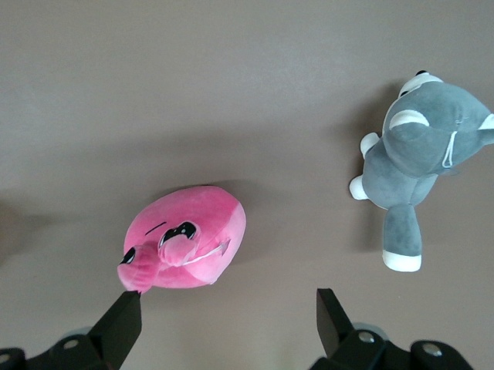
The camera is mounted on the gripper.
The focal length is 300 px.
Input: Relative to my fingertips, how far to the side is the gray plush dog at <421, 155>? No need to be exact. Tell me briefly.
Output: 22 cm right, roughly.
Input: Measure the gap from the fingertips to the pink toy at <185, 239>. No need to be exact. Tell me briefly.
Output: About 18 cm straight-line.
Input: What distance is the gray plush dog at <421, 155> from the camera at? No need to be exact. Tell me briefly.
Output: About 36 cm from the camera.
Input: Give the vertical distance between the gripper's pointing direction and the gray plush dog at <421, 155> in the hand-mounted camera view. No need to be exact. Tell me briefly.
Output: Jog 7 cm up.
